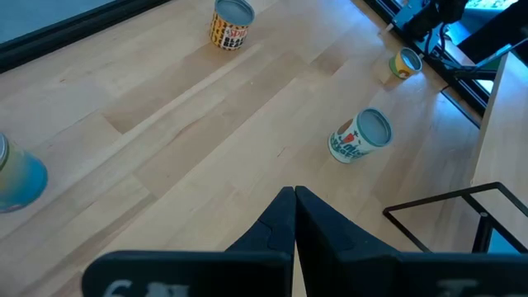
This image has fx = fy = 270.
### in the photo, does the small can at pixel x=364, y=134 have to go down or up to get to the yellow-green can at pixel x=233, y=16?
up

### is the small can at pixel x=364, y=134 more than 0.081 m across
nope

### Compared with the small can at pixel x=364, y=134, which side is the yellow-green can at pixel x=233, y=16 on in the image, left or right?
left

